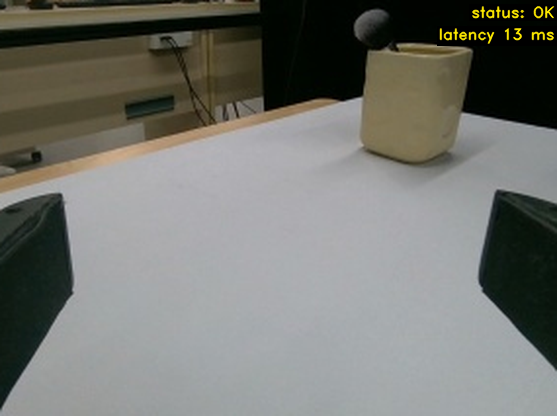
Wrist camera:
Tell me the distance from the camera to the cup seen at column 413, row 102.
Roughly 15.9 inches

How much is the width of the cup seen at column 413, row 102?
Roughly 3.7 inches

